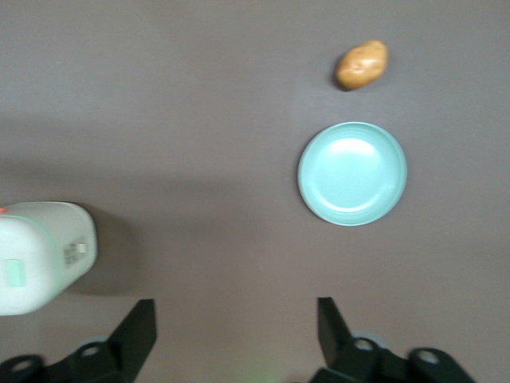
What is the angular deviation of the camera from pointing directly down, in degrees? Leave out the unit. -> 10
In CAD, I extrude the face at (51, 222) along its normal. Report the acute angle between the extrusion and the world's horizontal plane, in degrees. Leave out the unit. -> 5
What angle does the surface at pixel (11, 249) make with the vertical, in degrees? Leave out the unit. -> 85
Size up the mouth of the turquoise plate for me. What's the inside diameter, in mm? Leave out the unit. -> 185
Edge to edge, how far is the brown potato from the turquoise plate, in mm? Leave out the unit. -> 58
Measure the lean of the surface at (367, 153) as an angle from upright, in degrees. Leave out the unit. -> 88
